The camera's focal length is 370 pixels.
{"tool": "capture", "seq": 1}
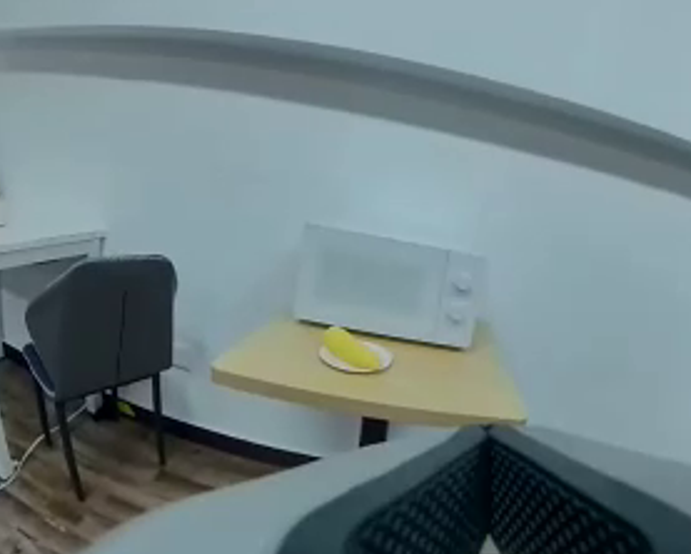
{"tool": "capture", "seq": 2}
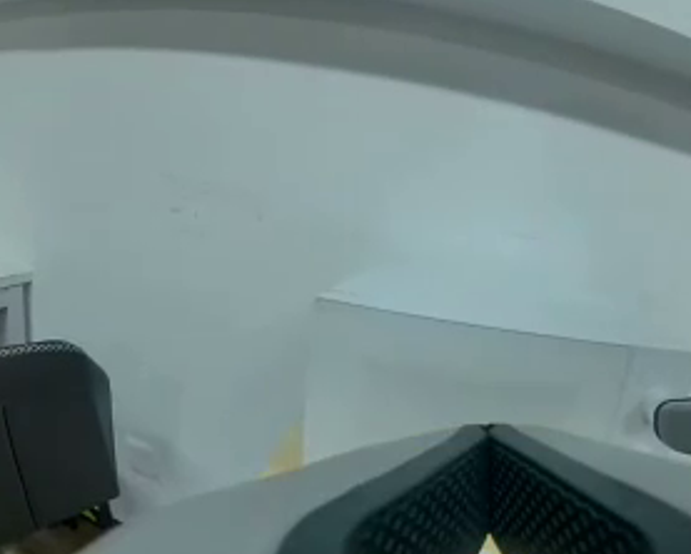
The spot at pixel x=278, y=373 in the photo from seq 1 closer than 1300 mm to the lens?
Yep

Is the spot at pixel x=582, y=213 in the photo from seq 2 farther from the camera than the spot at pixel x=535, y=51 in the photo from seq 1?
Nope

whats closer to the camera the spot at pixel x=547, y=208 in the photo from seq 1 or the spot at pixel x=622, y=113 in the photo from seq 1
spot at pixel x=622, y=113 in the photo from seq 1

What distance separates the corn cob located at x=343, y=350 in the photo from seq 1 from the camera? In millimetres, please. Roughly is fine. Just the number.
813

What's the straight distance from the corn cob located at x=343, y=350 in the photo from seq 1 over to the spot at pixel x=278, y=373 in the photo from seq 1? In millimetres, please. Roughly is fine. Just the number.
145

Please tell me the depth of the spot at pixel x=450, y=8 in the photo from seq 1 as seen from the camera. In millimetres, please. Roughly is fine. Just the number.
903

